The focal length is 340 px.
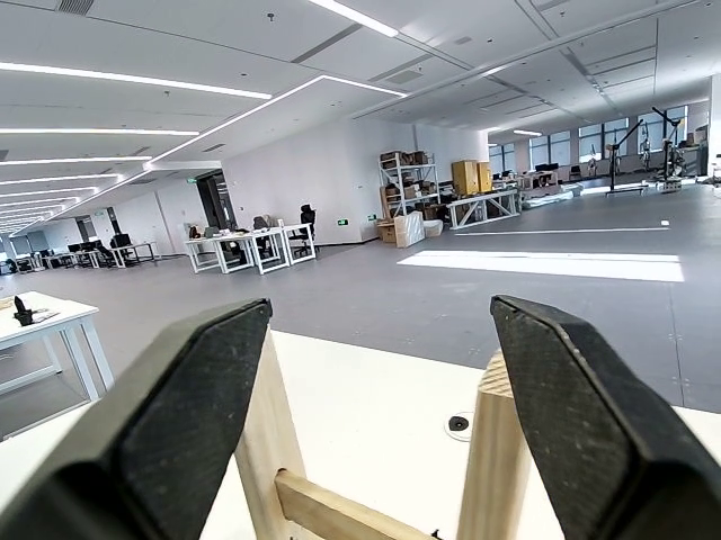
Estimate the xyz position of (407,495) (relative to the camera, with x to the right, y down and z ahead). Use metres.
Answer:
(0.033, 0.219, 0.359)

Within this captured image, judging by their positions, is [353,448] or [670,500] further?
[353,448]

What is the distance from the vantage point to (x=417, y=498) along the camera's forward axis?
1.154 feet

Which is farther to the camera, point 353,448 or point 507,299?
point 353,448

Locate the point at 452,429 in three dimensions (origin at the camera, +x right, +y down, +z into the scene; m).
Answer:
(0.099, 0.184, 0.440)

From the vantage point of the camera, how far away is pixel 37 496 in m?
0.063

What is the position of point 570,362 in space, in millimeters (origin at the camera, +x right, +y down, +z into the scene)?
(35, 14, 62)

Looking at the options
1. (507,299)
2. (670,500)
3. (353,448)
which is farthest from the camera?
(353,448)

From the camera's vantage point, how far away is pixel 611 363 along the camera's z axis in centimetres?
5.9

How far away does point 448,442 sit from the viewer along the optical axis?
42.1 centimetres

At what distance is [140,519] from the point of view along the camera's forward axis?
76 millimetres

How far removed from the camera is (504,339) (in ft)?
0.310

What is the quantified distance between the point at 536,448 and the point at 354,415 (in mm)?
459

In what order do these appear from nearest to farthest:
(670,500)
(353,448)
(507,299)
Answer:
(670,500)
(507,299)
(353,448)

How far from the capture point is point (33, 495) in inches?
2.49

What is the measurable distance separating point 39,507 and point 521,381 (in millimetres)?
101

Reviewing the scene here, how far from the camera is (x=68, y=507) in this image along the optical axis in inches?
2.56

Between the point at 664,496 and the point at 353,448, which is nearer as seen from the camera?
the point at 664,496

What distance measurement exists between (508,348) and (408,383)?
492 millimetres

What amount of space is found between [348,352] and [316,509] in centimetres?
53.2

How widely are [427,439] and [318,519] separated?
0.278m

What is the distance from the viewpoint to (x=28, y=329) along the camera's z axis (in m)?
1.358
